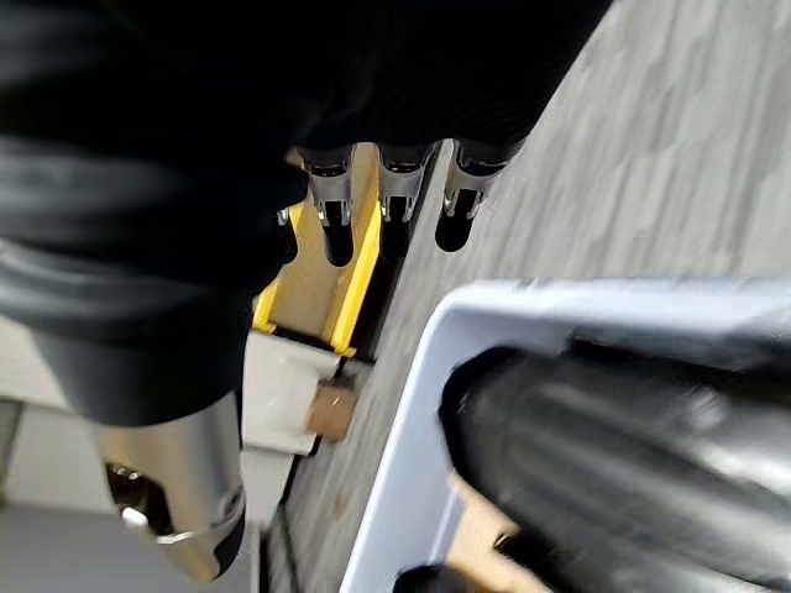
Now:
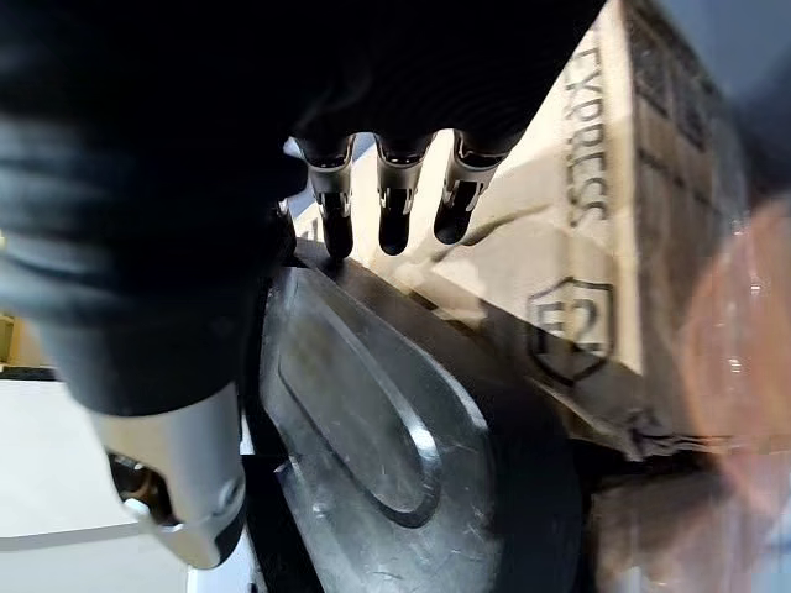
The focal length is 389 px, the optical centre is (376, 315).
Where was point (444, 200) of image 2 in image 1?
moved
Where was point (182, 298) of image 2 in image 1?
on the gripper
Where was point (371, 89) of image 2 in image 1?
on the gripper
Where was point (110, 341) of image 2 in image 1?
on the gripper
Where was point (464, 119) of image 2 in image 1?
on the gripper
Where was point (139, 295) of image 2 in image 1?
on the gripper
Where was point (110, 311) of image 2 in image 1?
on the gripper
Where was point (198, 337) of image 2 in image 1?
on the gripper
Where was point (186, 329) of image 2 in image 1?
on the gripper
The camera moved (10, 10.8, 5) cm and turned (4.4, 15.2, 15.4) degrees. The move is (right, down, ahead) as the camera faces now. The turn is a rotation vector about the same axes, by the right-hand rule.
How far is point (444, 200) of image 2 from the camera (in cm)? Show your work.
Same point in image 1: it moved, so can't triangulate
Depth by eye ≈ 14.1 cm
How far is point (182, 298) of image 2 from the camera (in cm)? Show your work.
Same point in image 1: it moves with the camera, so can't triangulate
Depth by eye ≈ 6.8 cm
